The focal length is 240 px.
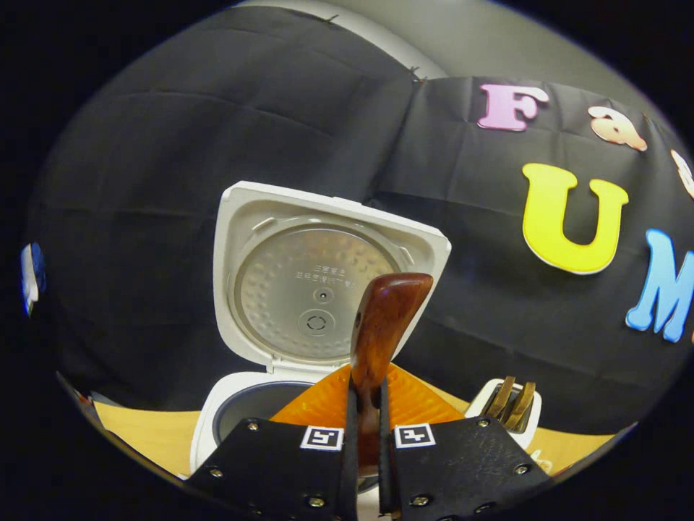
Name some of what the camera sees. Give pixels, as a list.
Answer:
- chopstick holder (511, 409)

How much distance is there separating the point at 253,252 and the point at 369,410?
159 millimetres

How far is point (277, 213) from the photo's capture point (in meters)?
0.178

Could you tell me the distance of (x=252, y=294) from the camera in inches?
7.93

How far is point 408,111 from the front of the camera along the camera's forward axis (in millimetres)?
683

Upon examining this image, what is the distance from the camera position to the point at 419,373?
0.647 m

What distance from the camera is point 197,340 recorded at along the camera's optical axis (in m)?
0.762

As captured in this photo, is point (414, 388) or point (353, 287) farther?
point (353, 287)

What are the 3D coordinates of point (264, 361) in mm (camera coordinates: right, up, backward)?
(-92, -124, -222)

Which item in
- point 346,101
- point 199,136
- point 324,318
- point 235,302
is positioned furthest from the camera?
point 346,101

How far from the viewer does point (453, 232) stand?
60.3cm

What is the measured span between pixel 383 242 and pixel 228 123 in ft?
2.497

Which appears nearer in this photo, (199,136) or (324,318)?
(324,318)

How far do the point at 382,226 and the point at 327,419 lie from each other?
17.0cm

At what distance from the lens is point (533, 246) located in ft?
1.463

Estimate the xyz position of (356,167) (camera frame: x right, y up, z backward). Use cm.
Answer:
(3.0, 37.7, -77.6)

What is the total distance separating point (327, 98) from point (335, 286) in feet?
2.759

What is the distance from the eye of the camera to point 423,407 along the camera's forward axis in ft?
0.269
